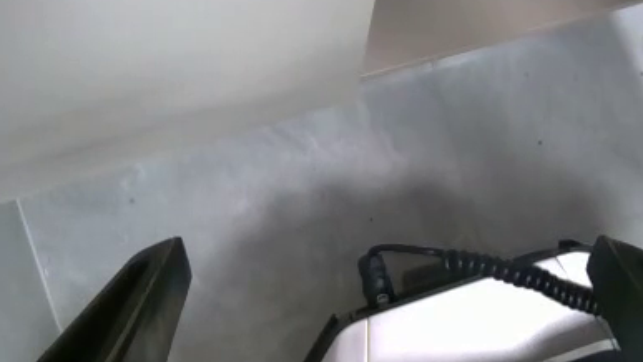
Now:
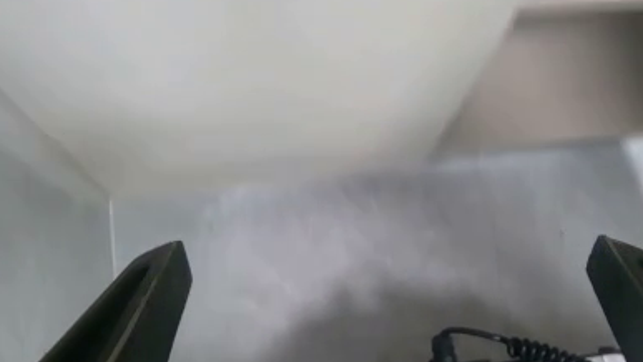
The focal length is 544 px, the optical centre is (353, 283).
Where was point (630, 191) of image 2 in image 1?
[622, 73]
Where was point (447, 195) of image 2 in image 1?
[396, 111]
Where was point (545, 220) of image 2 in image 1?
[517, 125]
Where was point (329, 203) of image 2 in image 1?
[256, 143]
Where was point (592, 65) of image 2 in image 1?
out of view
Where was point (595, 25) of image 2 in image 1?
out of view
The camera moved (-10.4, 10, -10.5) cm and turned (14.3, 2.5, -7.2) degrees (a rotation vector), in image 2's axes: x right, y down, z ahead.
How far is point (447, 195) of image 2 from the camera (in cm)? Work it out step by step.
In image 1: (396, 111)
Lens distortion: small
Without the rotation = (396, 111) rotated by (-14.3, -2.5, 7.2) degrees = (383, 257)
Parallax in x = 383 - 447 = -64 px
Pixels from centre = 383 - 353 = 30 px
Depth = (focal length · move right - pixels from centre · move ahead) / parallax = (544 · (-10.4) - 30 · (-10.5)) / (-64) = (-5657.6 - (-315)) / (-64) = -5342.6 / (-64) = 83.5 cm
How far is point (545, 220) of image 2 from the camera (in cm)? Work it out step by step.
In image 1: (517, 125)
Lens distortion: small
Without the rotation = (517, 125) rotated by (-14.3, -2.5, 7.2) degrees = (495, 285)
Parallax in y = 285 - 220 = 65 px
Pixels from centre = 285 - 283 = 2 px
Depth = (focal length · move down - pixels from centre · move ahead) / parallax = (544 · 10 - 2 · (-10.5)) / 65 = (5440 - (-21)) / 65 = 5461 / 65 = 84.0 cm
